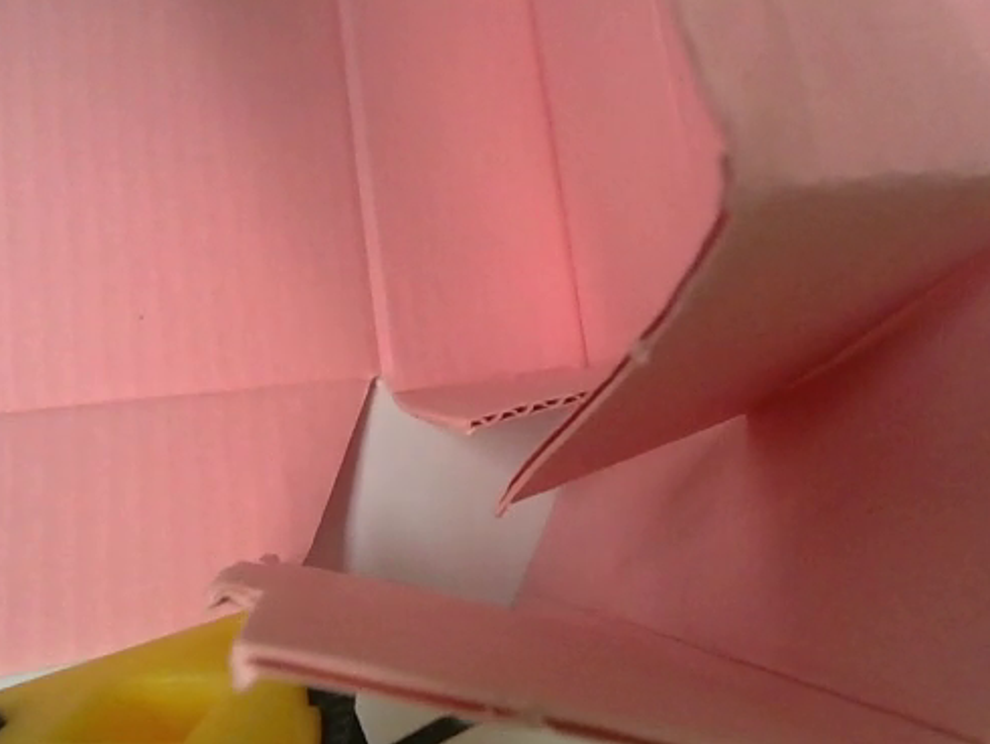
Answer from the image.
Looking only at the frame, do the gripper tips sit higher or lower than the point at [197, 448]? lower
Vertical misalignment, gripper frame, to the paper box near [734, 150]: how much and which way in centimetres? up: 6.0
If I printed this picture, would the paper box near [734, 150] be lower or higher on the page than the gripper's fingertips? higher
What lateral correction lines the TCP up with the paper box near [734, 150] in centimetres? right: 1.3
